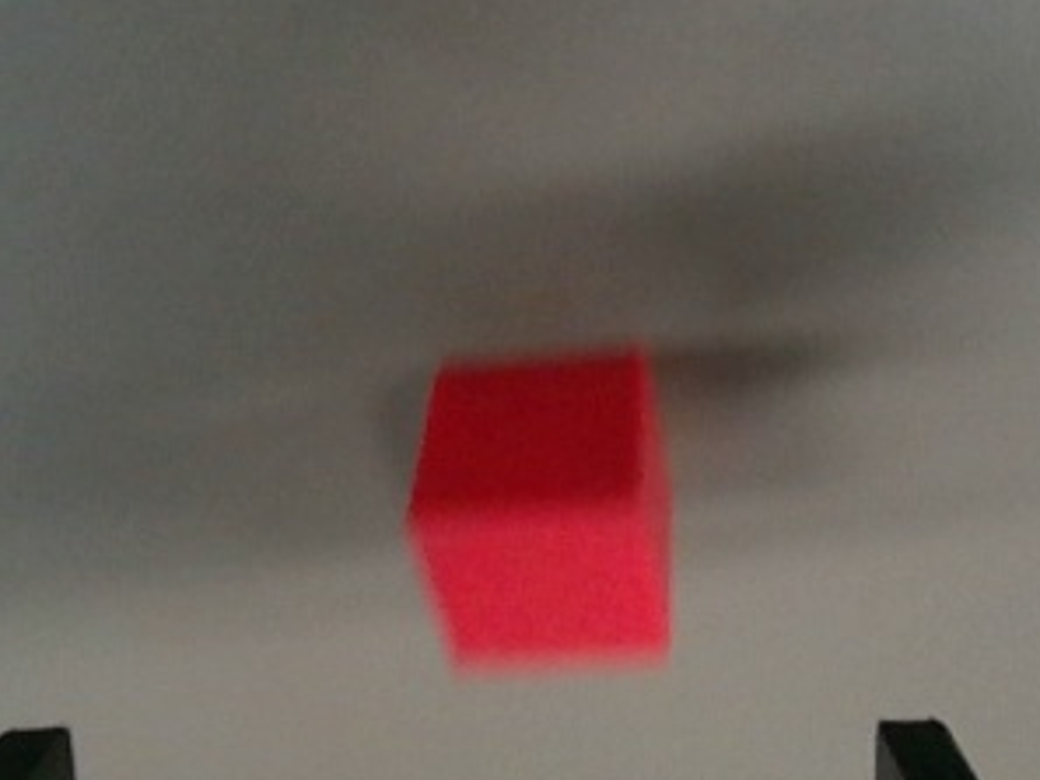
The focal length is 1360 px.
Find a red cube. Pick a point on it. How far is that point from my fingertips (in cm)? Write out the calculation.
Where the fingertips would meet: at (479, 743), depth ≈ 16.4 cm
Red cube: at (541, 487), depth ≈ 20.7 cm
Forward = object depth − fingertip depth = 20.7 − 16.4 = 4.3 cm
Right of the fingertips ≈ 0.7 cm
Down from the fingertips ≈ -2.3 cm
Distance = √(forward² + right² + down²) = √(4.3² + 0.7² + (-2.3)²) = 4.9 cm
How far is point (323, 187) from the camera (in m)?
0.209
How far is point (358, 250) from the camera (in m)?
0.216
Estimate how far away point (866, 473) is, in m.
0.238
